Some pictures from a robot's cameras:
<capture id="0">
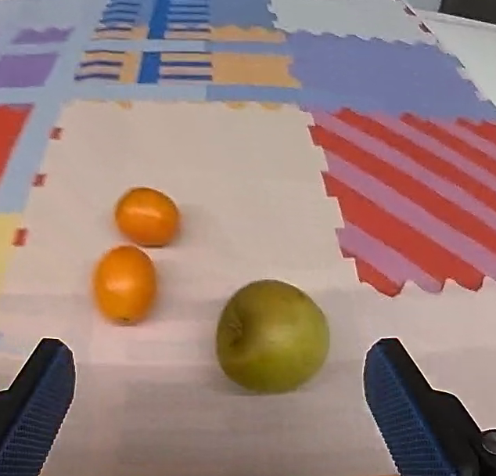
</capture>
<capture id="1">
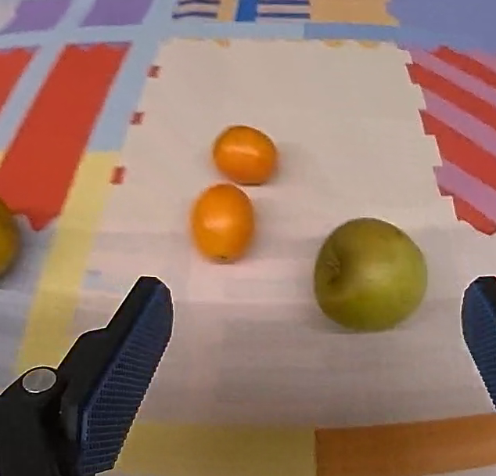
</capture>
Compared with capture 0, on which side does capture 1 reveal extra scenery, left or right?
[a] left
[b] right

a

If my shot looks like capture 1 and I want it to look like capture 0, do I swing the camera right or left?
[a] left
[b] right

b

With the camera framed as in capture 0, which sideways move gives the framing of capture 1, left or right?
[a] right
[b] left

b

